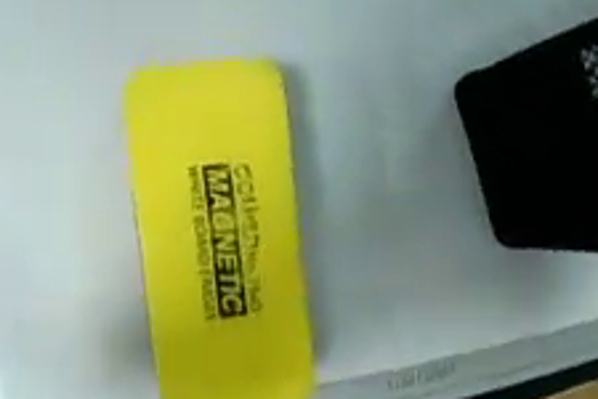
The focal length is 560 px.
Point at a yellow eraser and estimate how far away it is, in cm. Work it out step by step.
Location: (205, 121)
Edge pixels: (141, 249), (295, 233)
Span in the image = sqrt((295 - 141)**2 + (249 - 233)**2) = 155 px
Actual span ~ 4.6 cm
Depth = focal length * actual span / span in the image = 560 * 4.6 / 155 = 16.6 cm
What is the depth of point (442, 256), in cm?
20.8
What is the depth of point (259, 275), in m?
0.17
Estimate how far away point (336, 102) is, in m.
0.20
